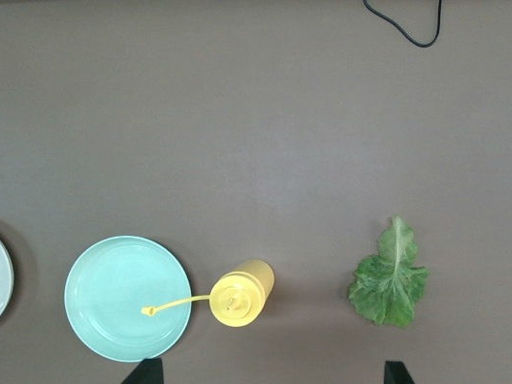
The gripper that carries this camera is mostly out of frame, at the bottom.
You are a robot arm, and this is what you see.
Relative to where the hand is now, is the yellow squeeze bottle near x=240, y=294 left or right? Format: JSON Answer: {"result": "left"}
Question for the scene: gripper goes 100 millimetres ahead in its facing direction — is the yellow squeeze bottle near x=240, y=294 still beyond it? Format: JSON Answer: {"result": true}
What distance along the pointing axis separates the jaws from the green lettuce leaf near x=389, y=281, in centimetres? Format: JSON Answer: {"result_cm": 41.0}
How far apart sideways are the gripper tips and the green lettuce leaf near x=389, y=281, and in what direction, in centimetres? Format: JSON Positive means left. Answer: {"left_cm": -14.9}
